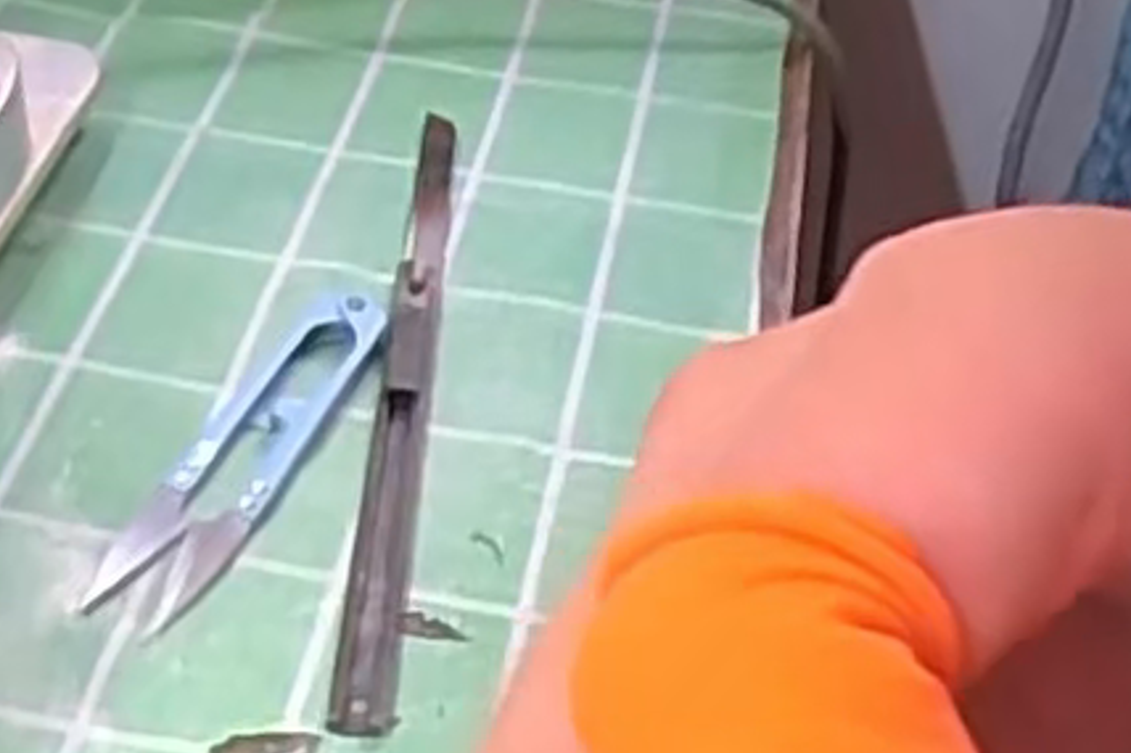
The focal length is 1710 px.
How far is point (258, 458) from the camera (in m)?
0.37
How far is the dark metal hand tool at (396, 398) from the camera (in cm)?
38.9
